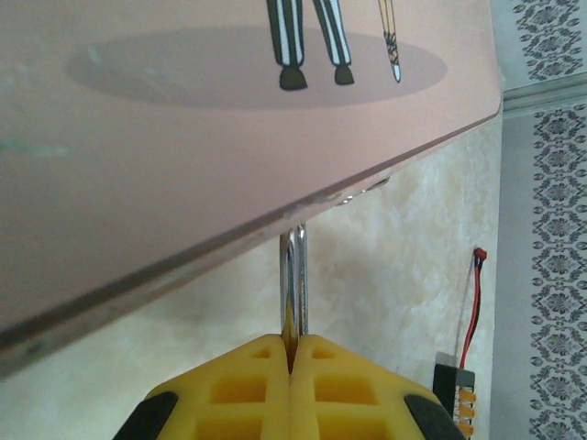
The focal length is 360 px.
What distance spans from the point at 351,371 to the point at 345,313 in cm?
15.0

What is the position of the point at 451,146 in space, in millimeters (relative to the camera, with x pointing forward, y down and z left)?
(382, -82, -175)

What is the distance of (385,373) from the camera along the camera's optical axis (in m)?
0.072

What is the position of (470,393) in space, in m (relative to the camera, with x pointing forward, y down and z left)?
(0.333, 0.159, -0.170)

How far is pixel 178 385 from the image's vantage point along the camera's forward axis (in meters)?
0.067

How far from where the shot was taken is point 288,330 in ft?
0.289

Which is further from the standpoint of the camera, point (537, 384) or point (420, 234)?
point (537, 384)

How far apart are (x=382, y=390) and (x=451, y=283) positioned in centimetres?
34.4

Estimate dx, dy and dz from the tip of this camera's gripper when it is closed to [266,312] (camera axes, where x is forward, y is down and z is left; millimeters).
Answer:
(74, 7, 11)

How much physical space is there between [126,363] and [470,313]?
0.407 meters

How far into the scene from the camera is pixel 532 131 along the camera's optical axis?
63.3 cm

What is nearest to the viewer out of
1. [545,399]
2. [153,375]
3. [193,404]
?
[193,404]

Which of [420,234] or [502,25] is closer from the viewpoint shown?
[420,234]

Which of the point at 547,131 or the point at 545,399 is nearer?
the point at 545,399

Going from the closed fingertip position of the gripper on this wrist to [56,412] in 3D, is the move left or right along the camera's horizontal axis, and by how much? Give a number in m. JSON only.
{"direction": "left", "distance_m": 0.067}

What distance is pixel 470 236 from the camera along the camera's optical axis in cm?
43.2

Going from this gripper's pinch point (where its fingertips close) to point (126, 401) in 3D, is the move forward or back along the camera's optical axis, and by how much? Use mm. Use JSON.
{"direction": "forward", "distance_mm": 24}

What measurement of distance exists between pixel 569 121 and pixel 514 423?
0.495 metres

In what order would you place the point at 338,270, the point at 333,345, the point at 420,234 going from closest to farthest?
the point at 333,345
the point at 338,270
the point at 420,234

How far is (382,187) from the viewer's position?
0.259 m

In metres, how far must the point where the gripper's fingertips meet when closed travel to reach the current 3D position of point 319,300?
0.107

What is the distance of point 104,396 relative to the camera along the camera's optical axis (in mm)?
112

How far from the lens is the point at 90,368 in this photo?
4.31 inches

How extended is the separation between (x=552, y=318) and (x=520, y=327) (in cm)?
4.5

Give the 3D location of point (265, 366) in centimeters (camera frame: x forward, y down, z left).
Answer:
(7.5, 3.0, 0.5)

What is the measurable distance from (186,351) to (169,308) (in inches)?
0.74

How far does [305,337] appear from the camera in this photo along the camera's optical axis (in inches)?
3.45
